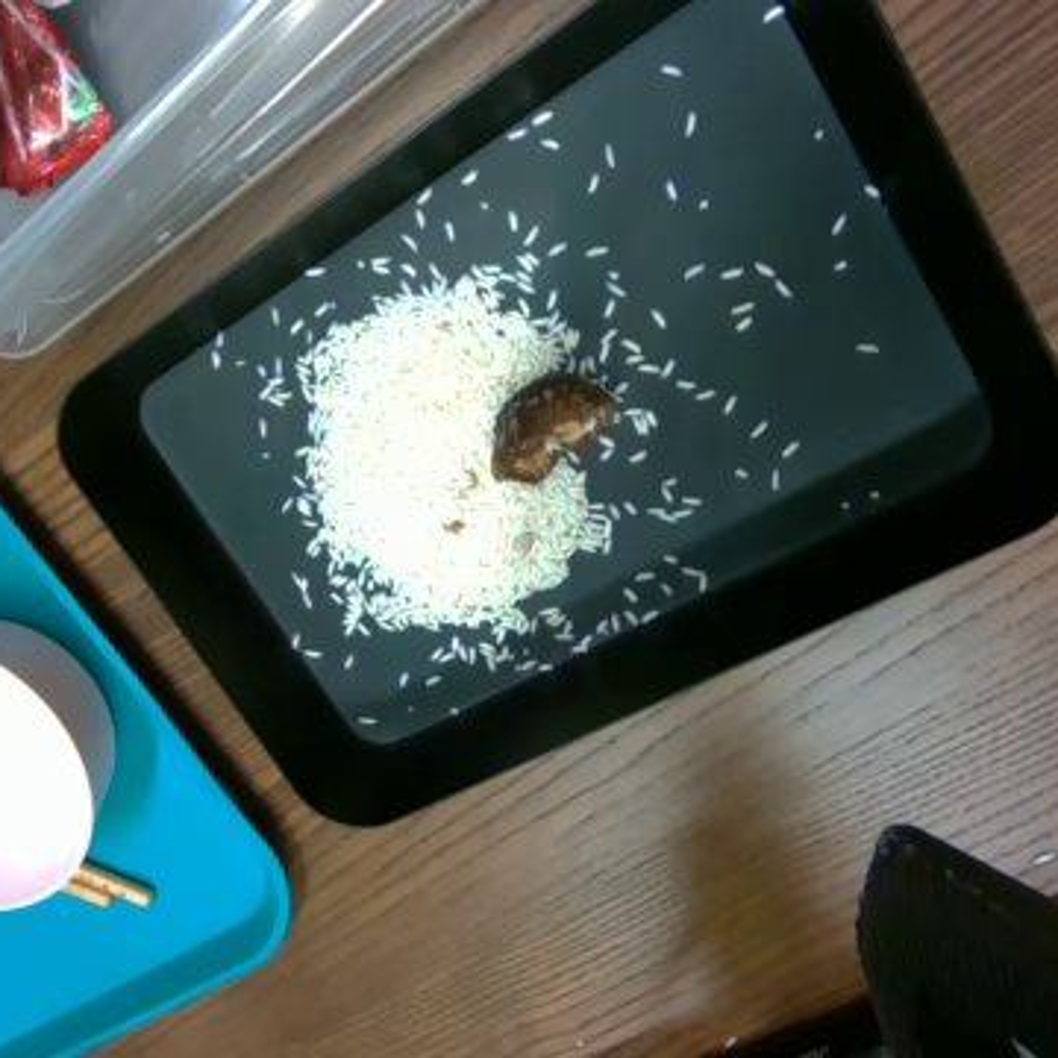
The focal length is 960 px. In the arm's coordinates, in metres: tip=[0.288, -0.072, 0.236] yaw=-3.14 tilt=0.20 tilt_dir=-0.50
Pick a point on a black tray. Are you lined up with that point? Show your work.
Black tray: at (933, 424)
Spot straight below the gripper: (531, 412)
Offset right in the picture ≈ 0.124 m
Offset up in the picture ≈ -0.002 m
Picture right, in the arm's axes = (cos(yaw), sin(yaw)) = (cos(-3.14), sin(-3.14)) = (-1.000, -0.002)
Picture up, in the arm's axes = (-sin(yaw), cos(yaw)) = (0.002, -1.000)
Move = offset right · picture right + offset up · picture up = 0.124 · (-1.000, -0.002) + (-0.002) · (0.002, -1.000) = (-0.124, 0.002) m
New position = tip + move = (0.288, -0.072) + (-0.124, 0.002) = (0.164, -0.070) m
Length of the move = √((-0.124)² + 0.002²) = 0.124 m
Lined up (within 0.02 m)? 0.124 ≥ 0.02, so no
